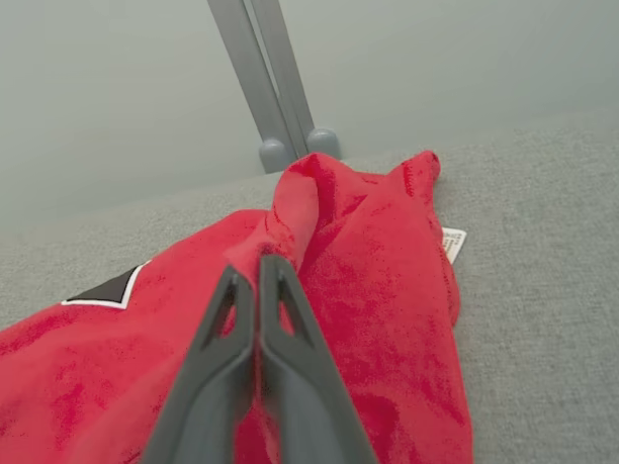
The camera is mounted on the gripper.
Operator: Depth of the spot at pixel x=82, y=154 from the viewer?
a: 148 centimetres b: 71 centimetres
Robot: b: 71 centimetres
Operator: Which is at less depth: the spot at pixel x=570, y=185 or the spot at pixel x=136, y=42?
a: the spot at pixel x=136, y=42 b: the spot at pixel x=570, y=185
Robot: b: the spot at pixel x=570, y=185
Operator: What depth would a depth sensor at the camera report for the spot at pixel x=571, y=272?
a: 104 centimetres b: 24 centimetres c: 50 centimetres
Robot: b: 24 centimetres
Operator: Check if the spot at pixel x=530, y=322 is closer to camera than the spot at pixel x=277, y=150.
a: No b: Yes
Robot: b: Yes
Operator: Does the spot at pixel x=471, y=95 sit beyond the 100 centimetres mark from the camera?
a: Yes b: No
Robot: b: No
